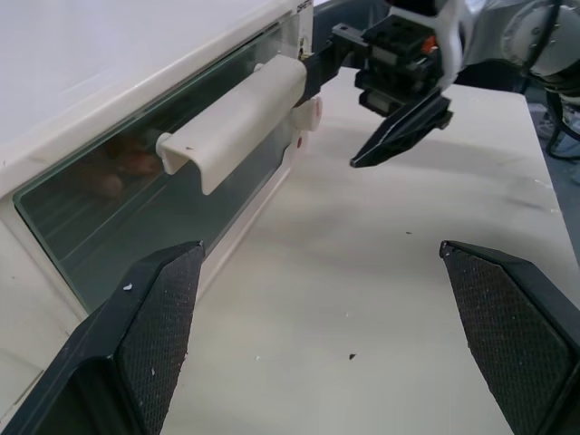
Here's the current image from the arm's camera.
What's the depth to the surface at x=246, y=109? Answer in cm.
roughly 19.7 centimeters

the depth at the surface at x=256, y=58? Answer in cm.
roughly 25.7 centimeters

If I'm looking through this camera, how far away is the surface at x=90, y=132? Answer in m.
roughly 0.141 meters

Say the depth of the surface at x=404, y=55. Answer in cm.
roughly 22.1 centimeters

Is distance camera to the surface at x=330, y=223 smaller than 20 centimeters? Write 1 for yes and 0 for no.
0

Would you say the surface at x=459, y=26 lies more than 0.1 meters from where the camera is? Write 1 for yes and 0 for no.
1

